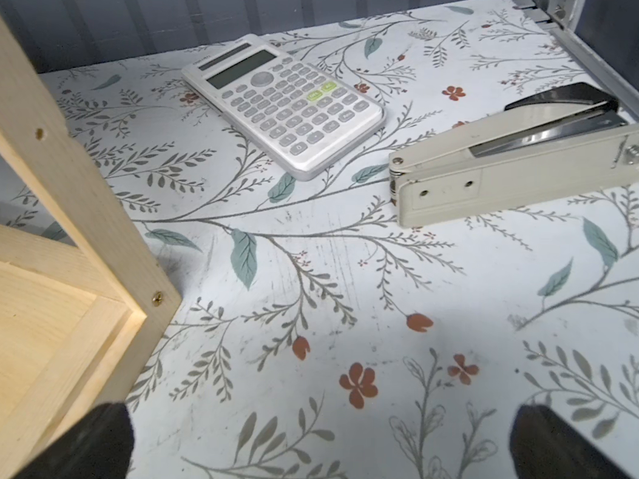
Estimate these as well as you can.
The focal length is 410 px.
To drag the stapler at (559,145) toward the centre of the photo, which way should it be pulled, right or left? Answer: left
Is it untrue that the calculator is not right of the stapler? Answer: no
